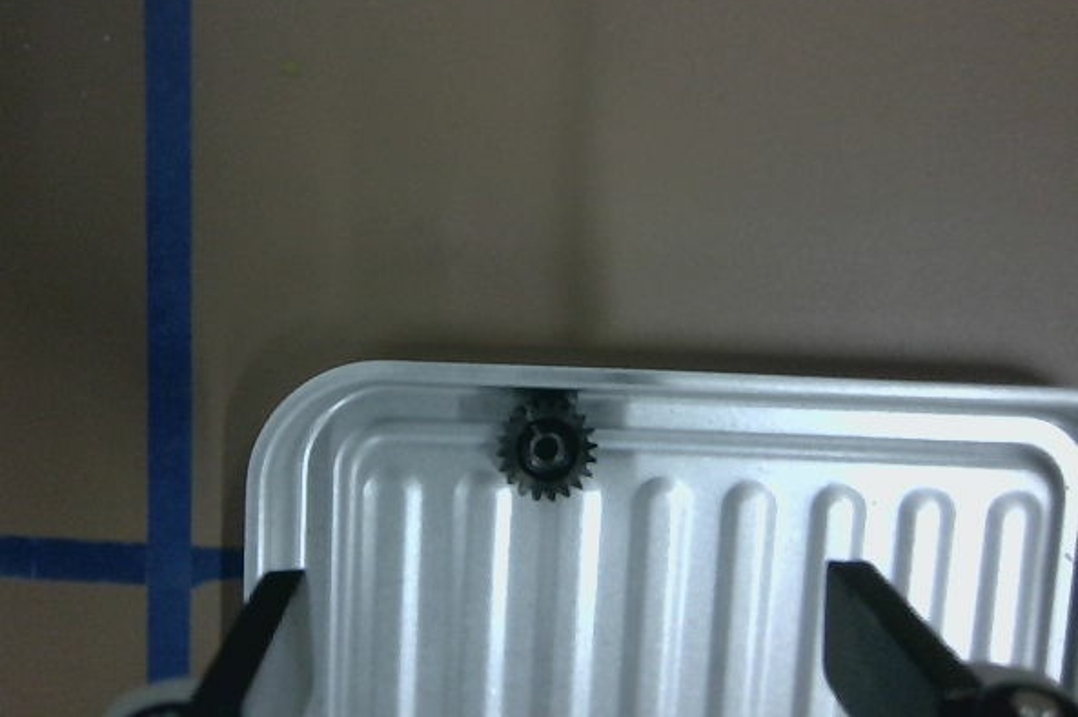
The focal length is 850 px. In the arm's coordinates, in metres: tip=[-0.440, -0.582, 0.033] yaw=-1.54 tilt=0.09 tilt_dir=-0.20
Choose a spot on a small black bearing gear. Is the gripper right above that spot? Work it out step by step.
Small black bearing gear: pixel (545, 448)
Where the gripper would land: (549, 531)
Error right in the picture ~ -0.001 m
Error up in the picture ~ 0.021 m
Picture right, in the arm's axes = (cos(yaw), sin(yaw)) = (cos(-1.54), sin(-1.54)) = (0.031, -1.000)
Picture up, in the arm's axes = (-sin(yaw), cos(yaw)) = (1.000, 0.031)
Move = error right * picture right + error up * picture up = -0.001 * (0.031, -1.000) + 0.021 * (1.000, 0.031) = (0.021, 0.002) m
New position = tip + move = (-0.440, -0.582) + (0.021, 0.002) = (-0.419, -0.580) m
Length of the move = sqrt(0.021**2 + 0.002**2) = 0.021 m
Lined up (within 0.02 m)? 0.021 >= 0.02, so no
